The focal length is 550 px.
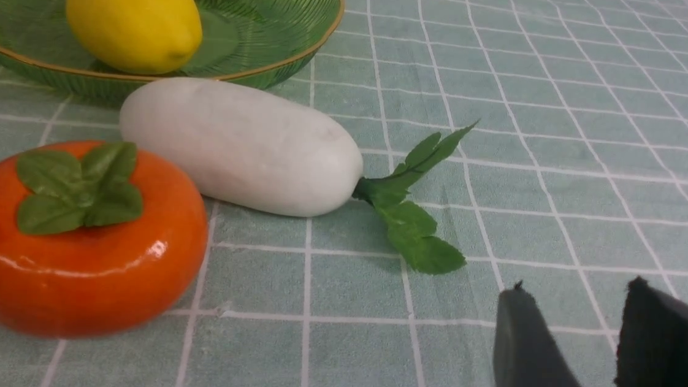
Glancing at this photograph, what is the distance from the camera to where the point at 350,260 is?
273 millimetres

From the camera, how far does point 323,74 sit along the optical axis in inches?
15.75

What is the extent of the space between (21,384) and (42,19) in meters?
0.28

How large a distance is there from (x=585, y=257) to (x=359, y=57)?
0.734 ft

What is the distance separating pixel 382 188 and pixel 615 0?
465 mm

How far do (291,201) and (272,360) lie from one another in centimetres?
7.4

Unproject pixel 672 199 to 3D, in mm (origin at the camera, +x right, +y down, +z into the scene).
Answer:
(205, 3, 343)

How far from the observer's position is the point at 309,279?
0.26 metres

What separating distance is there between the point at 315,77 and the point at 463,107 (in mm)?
107

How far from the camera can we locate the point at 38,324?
0.627 ft

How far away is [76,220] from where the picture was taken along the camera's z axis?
0.649 ft

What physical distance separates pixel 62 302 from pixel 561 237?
24.3 centimetres

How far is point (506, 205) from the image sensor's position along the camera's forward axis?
0.32 m

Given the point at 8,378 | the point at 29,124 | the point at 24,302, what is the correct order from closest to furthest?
1. the point at 24,302
2. the point at 8,378
3. the point at 29,124

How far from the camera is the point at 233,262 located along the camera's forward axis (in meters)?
0.26

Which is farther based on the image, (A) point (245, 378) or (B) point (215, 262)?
(B) point (215, 262)

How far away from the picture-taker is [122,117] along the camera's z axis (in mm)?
282

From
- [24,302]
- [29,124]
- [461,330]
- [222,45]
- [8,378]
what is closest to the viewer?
[24,302]

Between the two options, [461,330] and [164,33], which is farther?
[164,33]

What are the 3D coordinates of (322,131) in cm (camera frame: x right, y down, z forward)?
(-1.0, -2.9, 26.4)

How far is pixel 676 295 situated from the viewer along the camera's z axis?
0.28 meters

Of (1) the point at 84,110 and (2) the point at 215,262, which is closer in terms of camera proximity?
(2) the point at 215,262

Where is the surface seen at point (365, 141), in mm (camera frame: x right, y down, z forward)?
(13, -32, 346)
